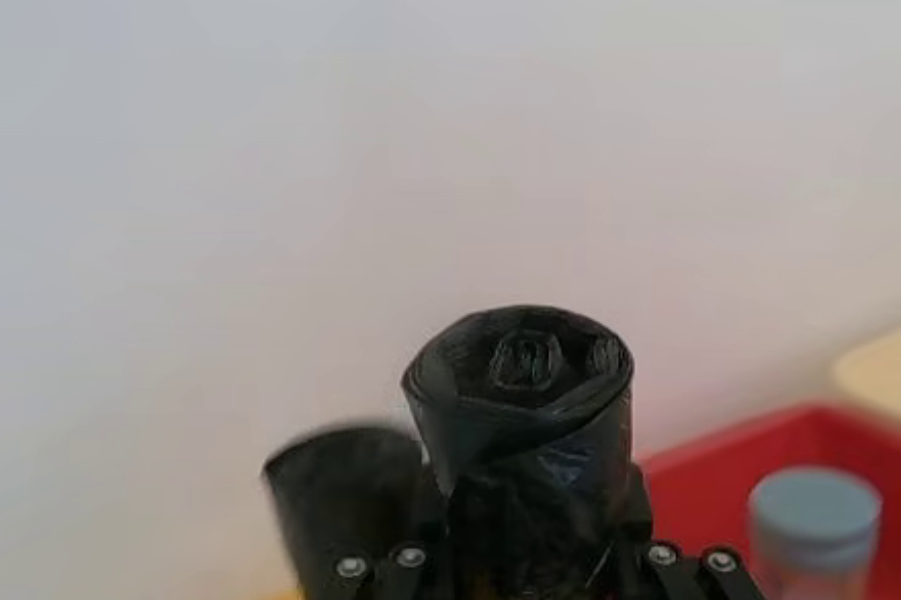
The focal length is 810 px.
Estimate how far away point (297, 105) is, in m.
0.29
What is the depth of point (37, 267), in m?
0.26
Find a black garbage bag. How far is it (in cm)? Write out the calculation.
Position in the image: (517, 392)
Opposite edges: (440, 486), (630, 476)
Size in the image = sqrt((630 - 440)^2 + (486 - 476)^2) = 190 px
Actual size: about 3.6 cm
Distance = focal length * actual size / size in the image = 810 * 3.6 / 190 = 15.3 cm
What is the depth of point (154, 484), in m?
0.31
